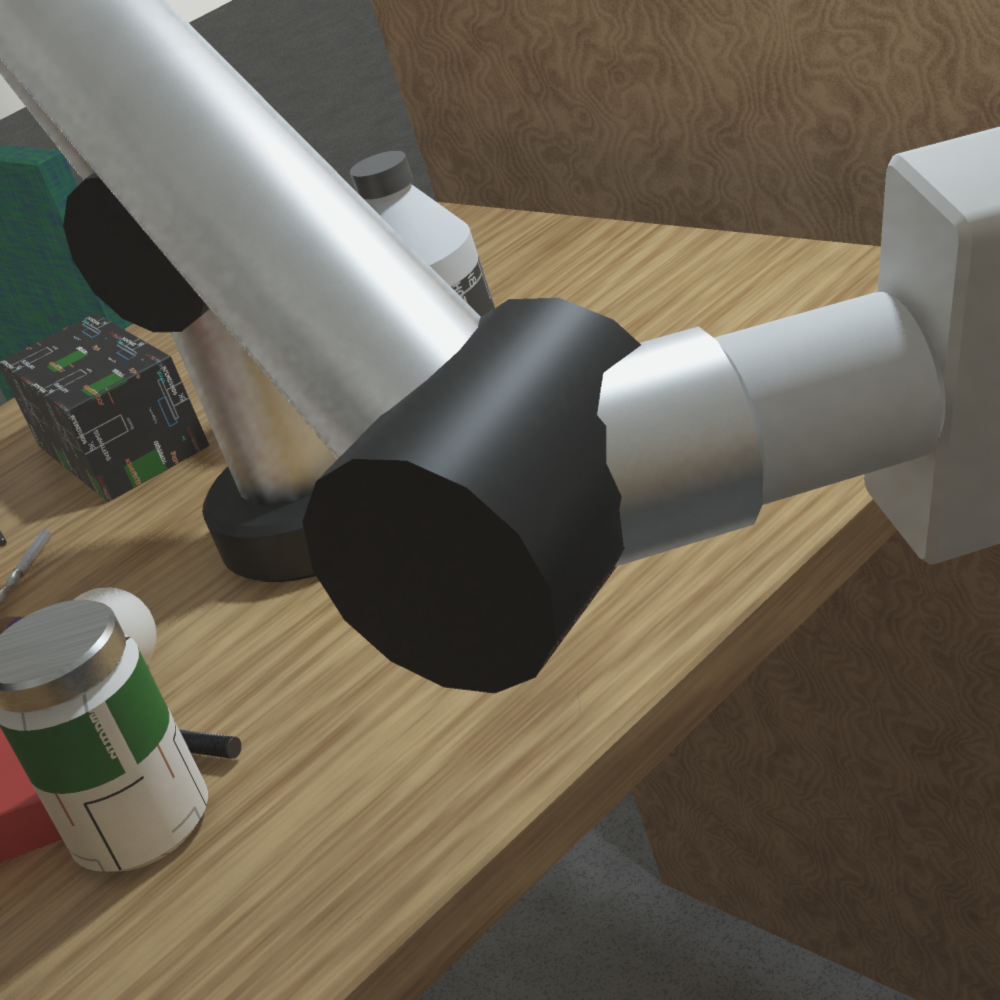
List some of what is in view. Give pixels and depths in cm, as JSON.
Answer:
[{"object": "box", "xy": [105, 405], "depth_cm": 100.0}]

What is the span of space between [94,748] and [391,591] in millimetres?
239

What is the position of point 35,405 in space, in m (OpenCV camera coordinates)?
(-0.282, -0.057, 1.053)

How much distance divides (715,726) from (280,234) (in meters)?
1.12

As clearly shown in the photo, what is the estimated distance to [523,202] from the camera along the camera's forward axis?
1.37 m

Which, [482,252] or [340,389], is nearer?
[340,389]

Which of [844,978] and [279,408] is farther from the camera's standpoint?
[844,978]

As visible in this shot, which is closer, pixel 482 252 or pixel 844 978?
pixel 482 252

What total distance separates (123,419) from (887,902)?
888 millimetres

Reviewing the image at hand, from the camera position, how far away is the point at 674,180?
1235mm

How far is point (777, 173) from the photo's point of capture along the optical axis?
3.814 feet

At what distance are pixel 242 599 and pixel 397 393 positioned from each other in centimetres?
39.8

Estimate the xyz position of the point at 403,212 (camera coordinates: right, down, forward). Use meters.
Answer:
(-0.049, -0.147, 0.887)

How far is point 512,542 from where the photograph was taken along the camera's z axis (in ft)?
1.50

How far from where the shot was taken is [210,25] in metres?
5.87

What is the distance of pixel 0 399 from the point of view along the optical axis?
3550mm

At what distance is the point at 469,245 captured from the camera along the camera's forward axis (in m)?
0.90

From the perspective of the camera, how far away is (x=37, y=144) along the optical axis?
17.066 feet
